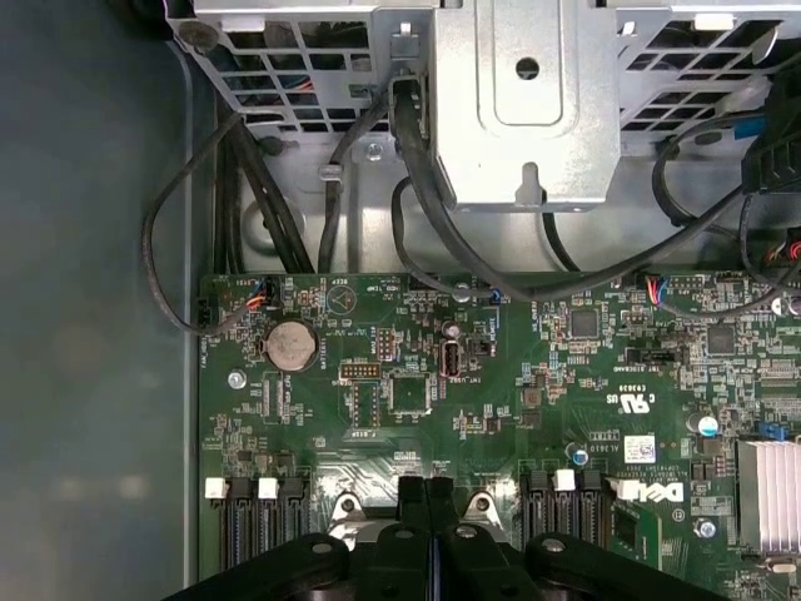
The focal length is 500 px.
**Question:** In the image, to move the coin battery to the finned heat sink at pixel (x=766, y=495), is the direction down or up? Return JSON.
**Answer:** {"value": "down"}

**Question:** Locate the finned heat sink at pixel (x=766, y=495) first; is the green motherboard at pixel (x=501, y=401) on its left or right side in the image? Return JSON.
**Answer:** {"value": "left"}

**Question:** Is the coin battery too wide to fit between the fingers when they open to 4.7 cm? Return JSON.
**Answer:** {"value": false}

